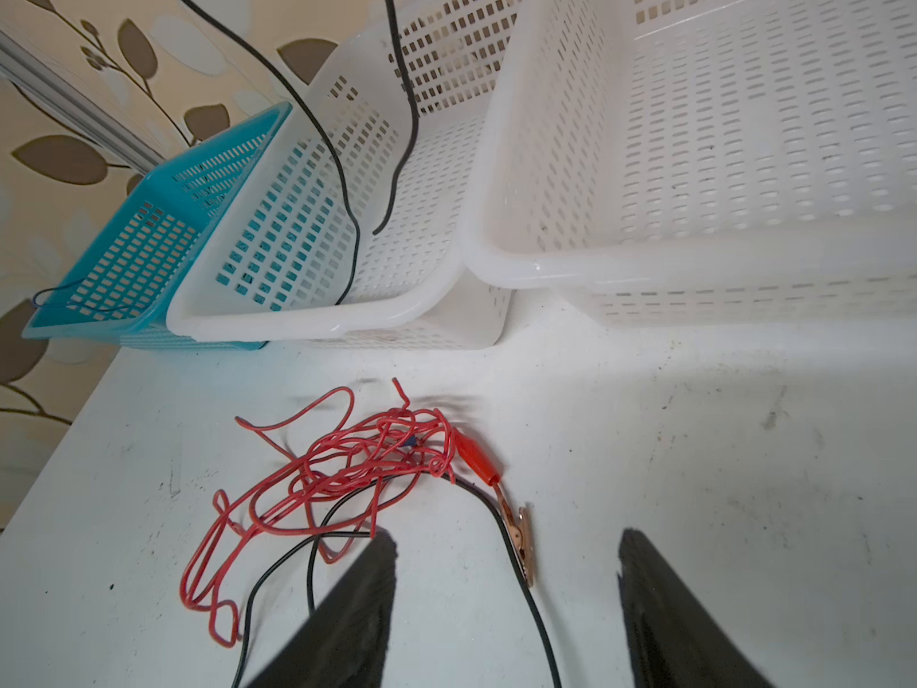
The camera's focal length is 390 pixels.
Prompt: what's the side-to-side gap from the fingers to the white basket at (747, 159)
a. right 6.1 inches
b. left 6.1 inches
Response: a

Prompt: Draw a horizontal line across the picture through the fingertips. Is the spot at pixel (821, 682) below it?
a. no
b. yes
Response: b

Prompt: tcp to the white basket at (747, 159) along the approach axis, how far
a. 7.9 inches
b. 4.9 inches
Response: a

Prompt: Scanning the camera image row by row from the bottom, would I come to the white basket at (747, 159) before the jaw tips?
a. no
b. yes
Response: a

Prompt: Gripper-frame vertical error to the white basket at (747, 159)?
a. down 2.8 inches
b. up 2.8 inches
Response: b

